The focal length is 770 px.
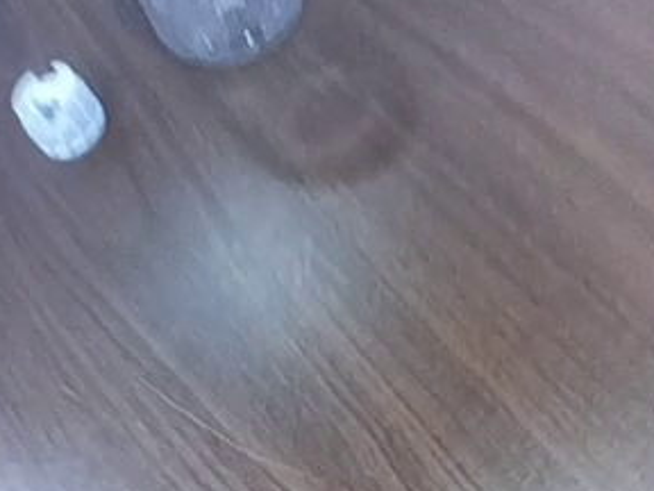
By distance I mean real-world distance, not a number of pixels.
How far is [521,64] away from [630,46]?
46mm

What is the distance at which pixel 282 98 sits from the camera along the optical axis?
308mm

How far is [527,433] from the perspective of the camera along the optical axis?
23.2 centimetres

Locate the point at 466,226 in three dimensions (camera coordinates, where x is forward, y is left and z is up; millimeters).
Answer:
(267, -49, 7)

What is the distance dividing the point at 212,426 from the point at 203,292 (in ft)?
0.164

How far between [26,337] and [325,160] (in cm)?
13.5

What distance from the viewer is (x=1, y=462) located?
0.856 ft

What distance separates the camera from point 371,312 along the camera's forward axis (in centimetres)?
26.0

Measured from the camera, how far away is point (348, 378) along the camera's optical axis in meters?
0.252

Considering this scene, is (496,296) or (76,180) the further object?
(76,180)

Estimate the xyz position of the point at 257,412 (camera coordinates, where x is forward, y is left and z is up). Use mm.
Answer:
(252, 23, -56)

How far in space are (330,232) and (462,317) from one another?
0.057 m

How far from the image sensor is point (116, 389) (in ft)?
0.871

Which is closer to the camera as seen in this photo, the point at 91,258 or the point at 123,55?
the point at 91,258

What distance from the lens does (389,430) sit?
0.790ft

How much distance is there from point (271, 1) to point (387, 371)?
15.4 cm

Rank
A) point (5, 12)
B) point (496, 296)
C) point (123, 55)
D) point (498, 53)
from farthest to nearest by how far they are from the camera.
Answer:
point (5, 12)
point (123, 55)
point (498, 53)
point (496, 296)

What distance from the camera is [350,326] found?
0.259 m

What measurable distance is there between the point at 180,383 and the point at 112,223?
0.074 m

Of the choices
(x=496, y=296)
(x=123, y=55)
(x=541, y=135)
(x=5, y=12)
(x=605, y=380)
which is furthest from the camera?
(x=5, y=12)

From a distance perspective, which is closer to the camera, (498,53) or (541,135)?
(541,135)

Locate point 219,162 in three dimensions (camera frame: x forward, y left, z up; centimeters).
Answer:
(30.0, 4.2, 3.2)

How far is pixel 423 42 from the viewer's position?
12.07 inches
